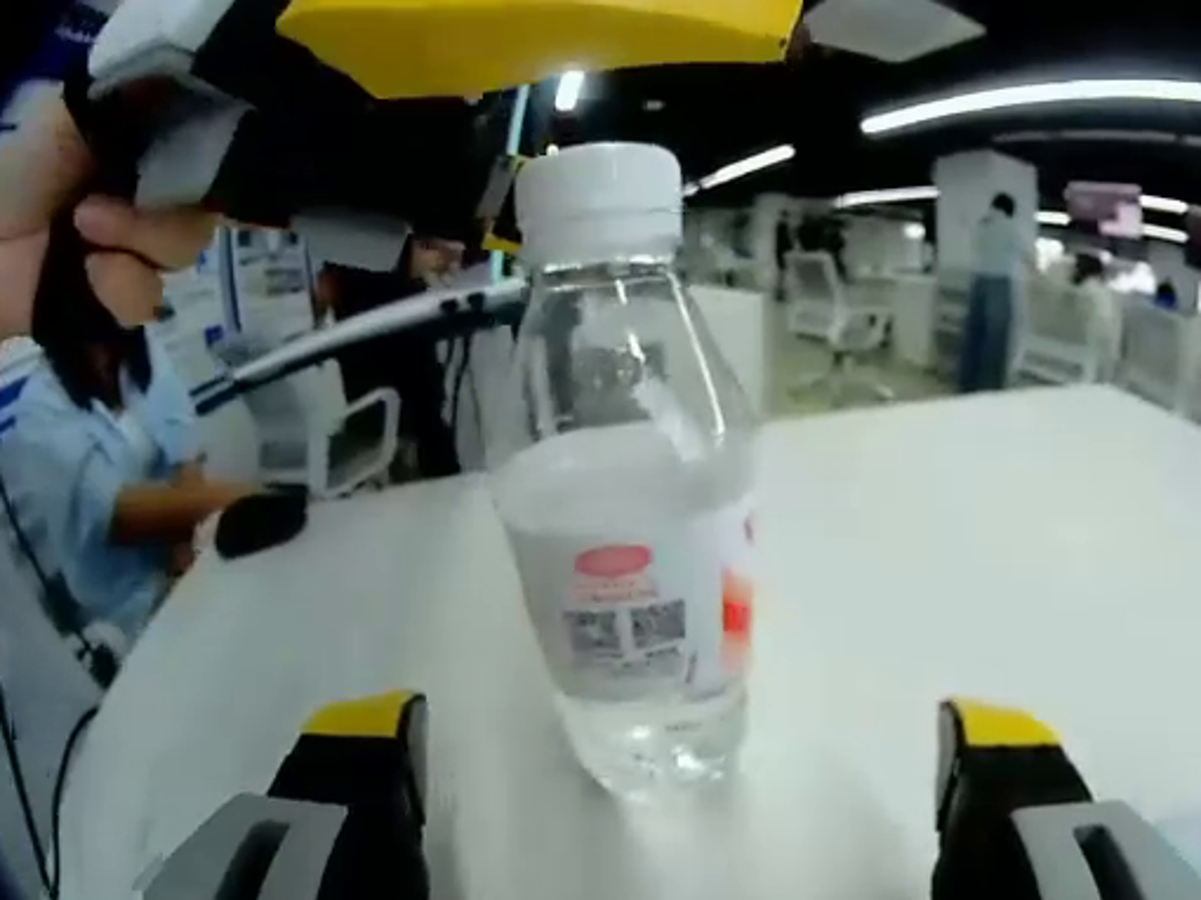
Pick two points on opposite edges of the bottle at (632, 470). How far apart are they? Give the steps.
Actual size ~ 5.1 cm
Edges: (492, 469), (751, 472)
Apparent size = sqrt((751 - 492)**2 + (472 - 469)**2) = 259 px
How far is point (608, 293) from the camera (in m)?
0.082
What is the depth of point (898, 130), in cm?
380.3
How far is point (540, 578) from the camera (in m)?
0.095
